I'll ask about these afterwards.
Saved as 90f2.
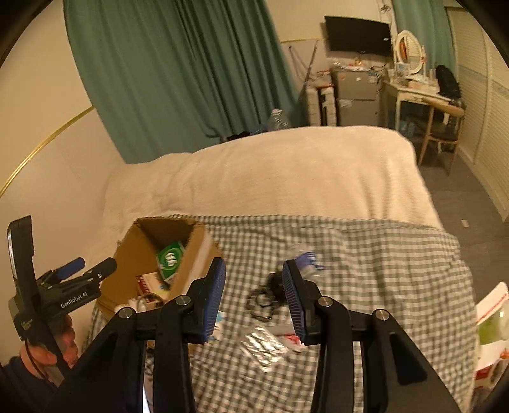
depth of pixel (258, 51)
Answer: about 1.602 metres
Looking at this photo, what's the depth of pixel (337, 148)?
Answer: about 0.561 metres
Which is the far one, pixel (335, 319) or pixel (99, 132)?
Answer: pixel (99, 132)
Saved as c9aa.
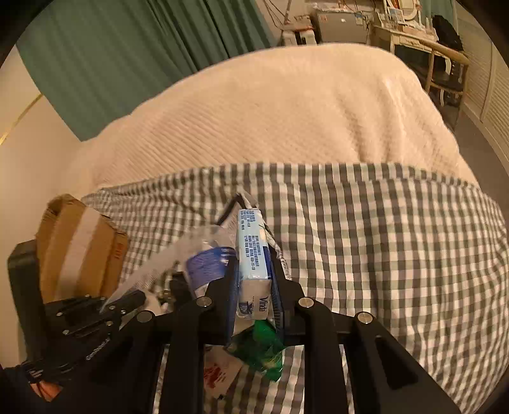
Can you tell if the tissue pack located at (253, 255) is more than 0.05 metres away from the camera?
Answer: yes
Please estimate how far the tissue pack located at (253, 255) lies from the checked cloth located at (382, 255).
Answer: about 0.141 metres
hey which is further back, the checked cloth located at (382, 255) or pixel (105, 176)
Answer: pixel (105, 176)
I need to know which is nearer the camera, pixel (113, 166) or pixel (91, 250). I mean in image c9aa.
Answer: pixel (91, 250)
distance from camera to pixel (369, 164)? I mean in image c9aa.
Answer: about 0.206 metres
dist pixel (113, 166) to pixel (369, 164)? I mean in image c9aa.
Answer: about 0.555 metres
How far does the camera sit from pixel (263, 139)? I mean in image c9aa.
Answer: about 0.277 metres
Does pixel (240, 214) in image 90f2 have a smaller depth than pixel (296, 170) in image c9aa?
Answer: no
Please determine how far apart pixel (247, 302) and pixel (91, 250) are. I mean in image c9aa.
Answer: about 0.261 metres
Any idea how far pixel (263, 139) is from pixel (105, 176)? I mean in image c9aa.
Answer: about 0.449 metres
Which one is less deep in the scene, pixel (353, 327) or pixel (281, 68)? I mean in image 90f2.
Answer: pixel (353, 327)
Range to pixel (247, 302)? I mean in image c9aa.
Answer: about 0.112 metres
